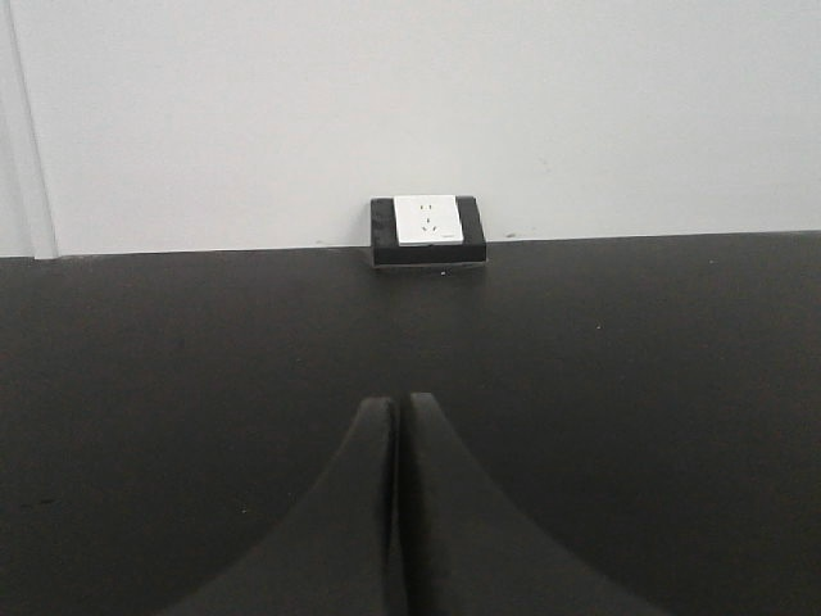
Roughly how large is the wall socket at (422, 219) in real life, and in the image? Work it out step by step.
Real span ≈ 8.4 cm
Edge pixels: (397, 221), (460, 218)
Span in the image = √((460 − 397)² + (221 − 218)²) = 63 px
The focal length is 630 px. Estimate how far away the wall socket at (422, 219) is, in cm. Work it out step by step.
Depth = focal length × real span / span in the image = 630 × 8.4 / 63 = 84.0 cm
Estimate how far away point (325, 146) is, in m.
0.845
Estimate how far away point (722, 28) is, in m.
0.813
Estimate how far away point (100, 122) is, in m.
0.806
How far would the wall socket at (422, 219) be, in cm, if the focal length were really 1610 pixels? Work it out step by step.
Depth = focal length × real span / span in the image = 1610 × 8.4 / 63 = 214.7 cm
